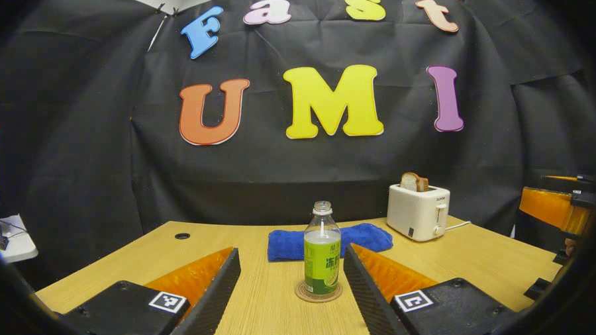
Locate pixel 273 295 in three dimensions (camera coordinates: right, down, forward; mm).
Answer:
(-40, 247, 296)

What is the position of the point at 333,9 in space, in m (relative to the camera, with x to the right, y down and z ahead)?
(0.162, -0.770, 0.662)

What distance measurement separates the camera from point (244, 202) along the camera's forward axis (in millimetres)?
681

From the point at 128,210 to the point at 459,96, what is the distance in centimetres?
137.4

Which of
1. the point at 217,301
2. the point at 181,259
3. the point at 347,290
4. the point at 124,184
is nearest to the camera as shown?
the point at 217,301

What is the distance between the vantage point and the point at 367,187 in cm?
67.1

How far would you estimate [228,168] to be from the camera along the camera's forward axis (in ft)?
2.196

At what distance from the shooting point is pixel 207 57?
0.711 m

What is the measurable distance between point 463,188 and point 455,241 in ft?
1.046

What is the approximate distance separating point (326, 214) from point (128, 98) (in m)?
0.880

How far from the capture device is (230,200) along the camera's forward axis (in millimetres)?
682

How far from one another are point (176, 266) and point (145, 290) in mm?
416

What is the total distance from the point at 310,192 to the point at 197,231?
0.399 meters

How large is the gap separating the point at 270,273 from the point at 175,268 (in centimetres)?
21.6

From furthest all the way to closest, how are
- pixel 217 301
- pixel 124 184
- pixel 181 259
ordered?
pixel 124 184
pixel 181 259
pixel 217 301

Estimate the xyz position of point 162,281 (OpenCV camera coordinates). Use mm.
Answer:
(-72, 71, 81)

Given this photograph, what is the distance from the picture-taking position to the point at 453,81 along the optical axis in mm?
612

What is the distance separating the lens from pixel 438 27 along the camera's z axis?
63.9 cm

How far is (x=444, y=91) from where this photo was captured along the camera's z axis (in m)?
0.622

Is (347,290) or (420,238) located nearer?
(347,290)

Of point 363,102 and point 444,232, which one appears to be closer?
point 444,232

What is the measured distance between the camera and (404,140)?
65.5 cm

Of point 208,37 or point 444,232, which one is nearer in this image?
point 444,232
